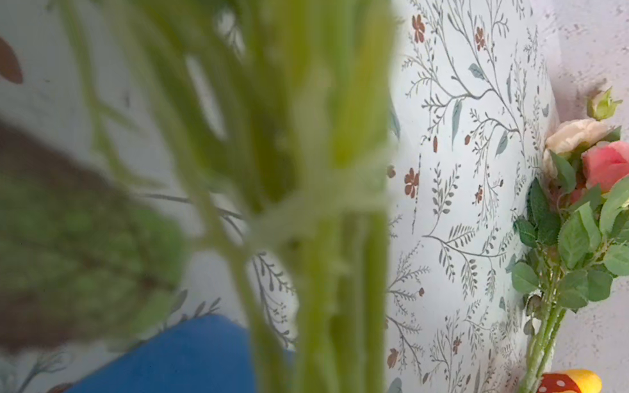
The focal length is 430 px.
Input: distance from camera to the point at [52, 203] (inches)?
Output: 4.5 in
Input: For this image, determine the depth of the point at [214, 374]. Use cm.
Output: 12.4 cm
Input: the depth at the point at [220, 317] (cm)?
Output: 14.7 cm
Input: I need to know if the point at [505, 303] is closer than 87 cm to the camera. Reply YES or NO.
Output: YES
